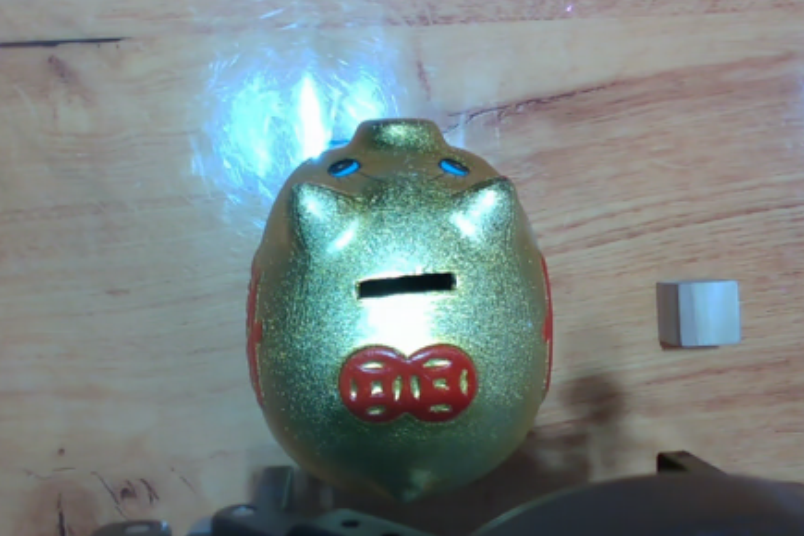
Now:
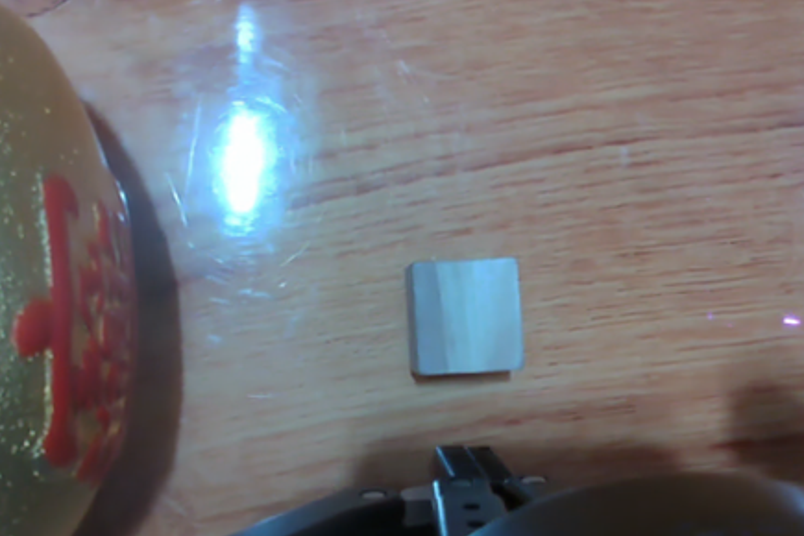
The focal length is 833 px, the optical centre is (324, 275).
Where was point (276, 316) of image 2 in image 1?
[579, 310]
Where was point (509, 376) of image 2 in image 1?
[717, 344]
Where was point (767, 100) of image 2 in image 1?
out of view
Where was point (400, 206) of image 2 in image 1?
[653, 245]
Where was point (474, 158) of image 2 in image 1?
[698, 216]
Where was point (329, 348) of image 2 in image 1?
[611, 328]
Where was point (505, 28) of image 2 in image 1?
[718, 138]
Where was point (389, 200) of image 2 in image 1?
[647, 242]
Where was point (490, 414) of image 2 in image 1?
[705, 367]
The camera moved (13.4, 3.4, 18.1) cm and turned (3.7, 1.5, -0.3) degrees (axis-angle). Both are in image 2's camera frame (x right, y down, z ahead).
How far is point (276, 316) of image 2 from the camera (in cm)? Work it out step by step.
Same point in image 1: (579, 310)
Lens distortion: small
Without the rotation = (579, 310) rotated by (-3.7, -1.5, 0.3) degrees = (556, 365)
Parallax in x = 556 − 276 = 280 px
Pixels from centre = 556 − 324 = 232 px
Depth = (focal length × move right − pixels from centre × move ahead) ÷ parallax = (833 × 13.4 − 232 × 18.1) ÷ 280 = (11162.2 − 4199.2) ÷ 280 = 6963 ÷ 280 = 24.9 cm
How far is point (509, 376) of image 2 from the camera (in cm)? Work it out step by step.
Same point in image 1: (717, 344)
Lens distortion: small
Without the rotation = (717, 344) rotated by (-3.7, -1.5, 0.3) degrees = (693, 399)
Parallax in x = 693 − 509 = 184 px
Pixels from centre = 693 − 324 = 369 px
Depth = (focal length × move right − pixels from centre × move ahead) ÷ parallax = (833 × 13.4 − 369 × 18.1) ÷ 184 = (11162.2 − 6678.9) ÷ 184 = 4483.3 ÷ 184 = 24.4 cm
